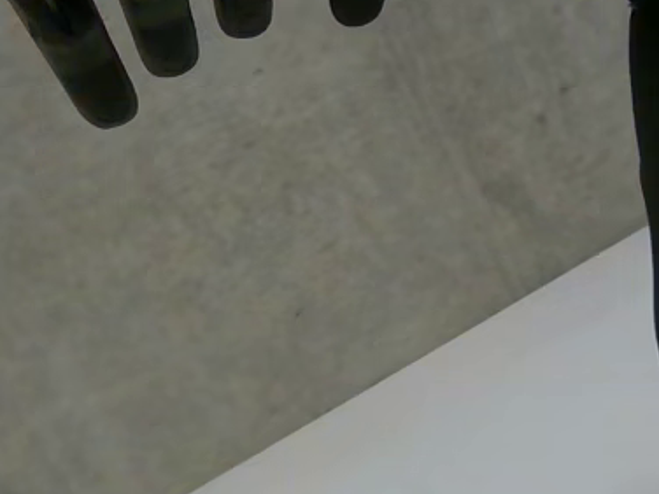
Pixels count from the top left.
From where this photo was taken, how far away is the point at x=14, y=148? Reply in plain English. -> Depth: 63.7 cm.
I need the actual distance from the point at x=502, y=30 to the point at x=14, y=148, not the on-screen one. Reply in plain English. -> Somewhere around 47.1 cm.
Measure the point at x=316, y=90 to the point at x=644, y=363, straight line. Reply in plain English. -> Best guess: 38.8 cm.
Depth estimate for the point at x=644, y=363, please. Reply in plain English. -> 44.0 cm or so.
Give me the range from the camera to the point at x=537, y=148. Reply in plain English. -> Roughly 69.3 cm from the viewpoint.
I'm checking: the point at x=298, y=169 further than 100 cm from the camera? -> No
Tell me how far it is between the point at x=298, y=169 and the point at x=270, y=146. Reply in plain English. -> 3.3 cm or so.
